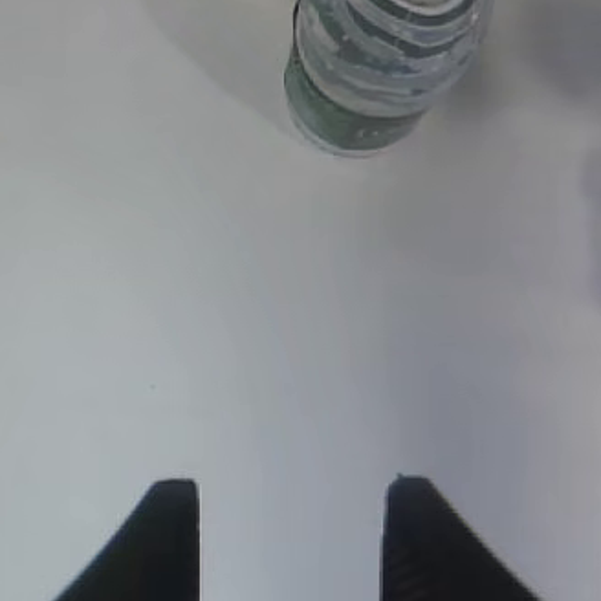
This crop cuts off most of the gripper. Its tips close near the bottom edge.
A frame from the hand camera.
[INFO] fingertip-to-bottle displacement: 3.0 centimetres right, 5.8 centimetres up, 17.2 centimetres forward
